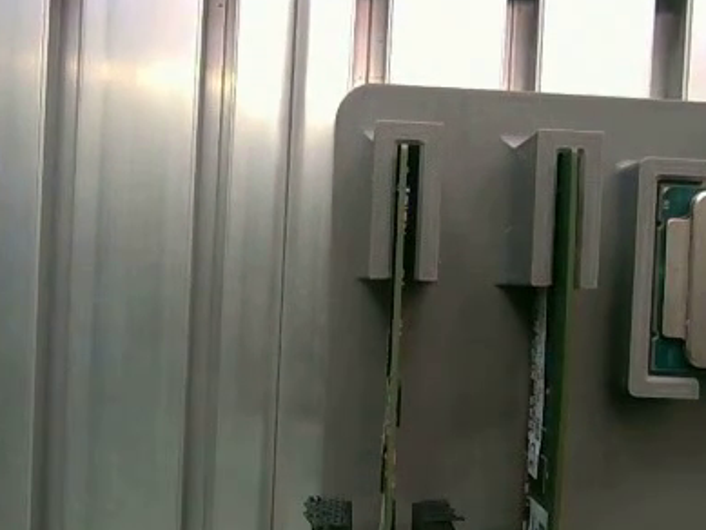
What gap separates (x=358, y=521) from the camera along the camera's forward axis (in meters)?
0.180

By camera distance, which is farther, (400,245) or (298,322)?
(298,322)

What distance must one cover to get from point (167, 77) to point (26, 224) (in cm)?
5.3

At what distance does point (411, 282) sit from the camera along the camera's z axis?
182mm

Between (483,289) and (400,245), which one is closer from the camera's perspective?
(400,245)

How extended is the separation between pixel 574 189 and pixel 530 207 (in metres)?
0.012

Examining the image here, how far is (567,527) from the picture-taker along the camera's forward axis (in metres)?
0.181

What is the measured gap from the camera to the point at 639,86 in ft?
0.628

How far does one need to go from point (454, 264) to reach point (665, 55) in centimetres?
8.3

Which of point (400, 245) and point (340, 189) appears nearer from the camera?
point (400, 245)

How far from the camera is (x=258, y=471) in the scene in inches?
7.29

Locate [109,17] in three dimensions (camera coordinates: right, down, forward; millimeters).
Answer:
(-63, -64, 188)

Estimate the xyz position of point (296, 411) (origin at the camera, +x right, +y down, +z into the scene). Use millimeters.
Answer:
(-15, 38, 186)

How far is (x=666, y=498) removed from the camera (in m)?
0.182

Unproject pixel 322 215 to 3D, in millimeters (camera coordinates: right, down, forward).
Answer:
(-8, -13, 187)

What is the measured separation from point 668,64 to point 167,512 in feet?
0.591

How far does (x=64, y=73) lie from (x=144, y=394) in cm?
8.7

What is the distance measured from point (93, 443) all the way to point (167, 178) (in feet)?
0.236

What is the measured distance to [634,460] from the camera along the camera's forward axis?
18.2 centimetres

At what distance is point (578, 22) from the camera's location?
0.630 ft

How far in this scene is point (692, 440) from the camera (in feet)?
0.598
